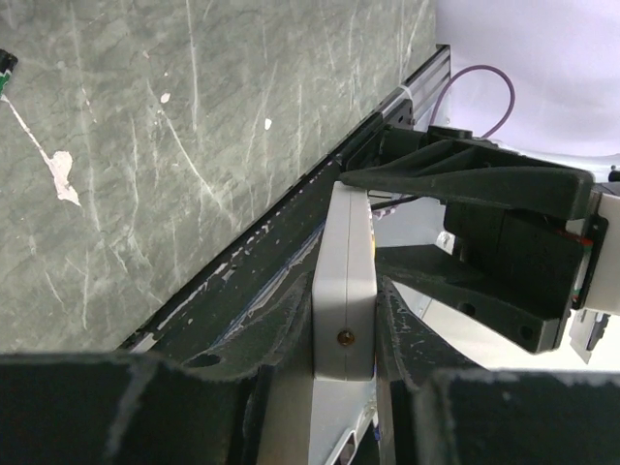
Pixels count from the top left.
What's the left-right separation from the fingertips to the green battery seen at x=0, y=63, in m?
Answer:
Maybe 0.167 meters left.
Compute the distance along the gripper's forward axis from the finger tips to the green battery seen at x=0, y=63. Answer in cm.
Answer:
That'd be 10.3 centimeters.
